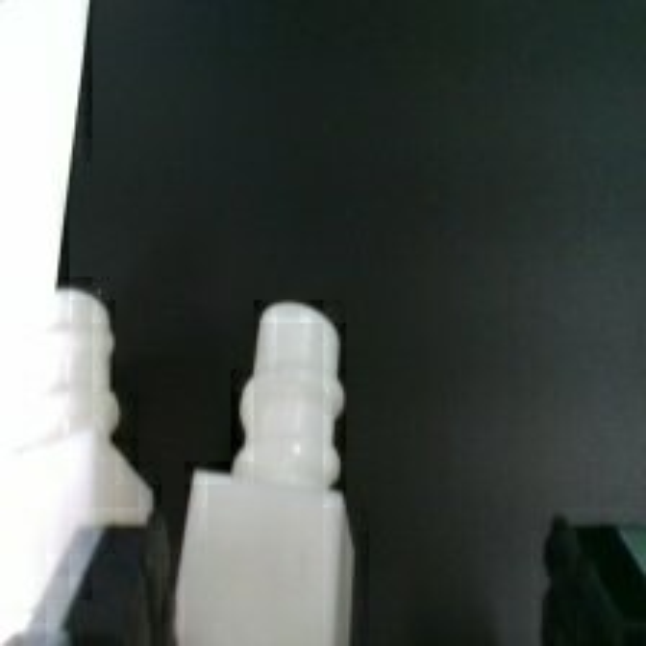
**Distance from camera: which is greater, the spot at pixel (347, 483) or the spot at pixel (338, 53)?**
The spot at pixel (338, 53) is the more distant one.

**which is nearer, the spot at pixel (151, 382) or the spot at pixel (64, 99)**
It looks like the spot at pixel (151, 382) is nearer.

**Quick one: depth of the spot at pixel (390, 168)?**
139 millimeters from the camera.

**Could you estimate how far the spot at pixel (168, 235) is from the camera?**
Roughly 138 millimeters from the viewpoint.

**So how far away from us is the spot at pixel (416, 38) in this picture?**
The depth is 151 millimeters.

